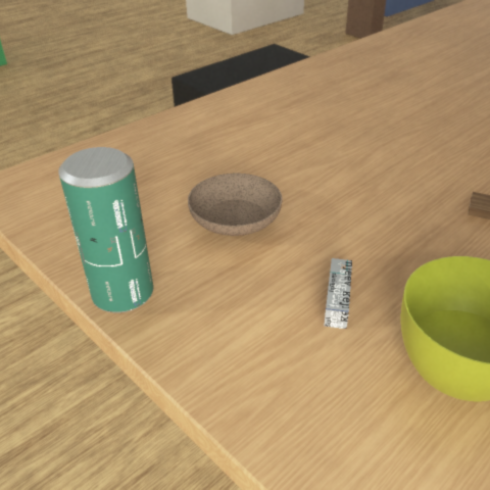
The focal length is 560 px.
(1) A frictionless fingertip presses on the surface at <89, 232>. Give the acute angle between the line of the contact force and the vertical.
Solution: 90°.
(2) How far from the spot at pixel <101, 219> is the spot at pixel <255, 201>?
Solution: 0.218 m.
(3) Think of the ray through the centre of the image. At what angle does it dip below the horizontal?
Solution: 39°.
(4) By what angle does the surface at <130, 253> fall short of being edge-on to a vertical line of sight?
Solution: 0°.
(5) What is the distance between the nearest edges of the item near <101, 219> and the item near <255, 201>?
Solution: 0.072 m.
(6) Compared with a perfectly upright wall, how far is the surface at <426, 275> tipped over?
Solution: 3°.
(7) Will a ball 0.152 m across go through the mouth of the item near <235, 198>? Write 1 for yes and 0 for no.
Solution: 0
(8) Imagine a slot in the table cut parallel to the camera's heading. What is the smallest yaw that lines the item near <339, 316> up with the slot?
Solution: 12°.
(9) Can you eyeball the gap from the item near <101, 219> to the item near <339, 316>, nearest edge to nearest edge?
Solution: 0.152 m.
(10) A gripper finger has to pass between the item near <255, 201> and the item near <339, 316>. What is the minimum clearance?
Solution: 0.076 m.
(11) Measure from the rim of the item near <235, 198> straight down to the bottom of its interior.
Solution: 0.023 m.
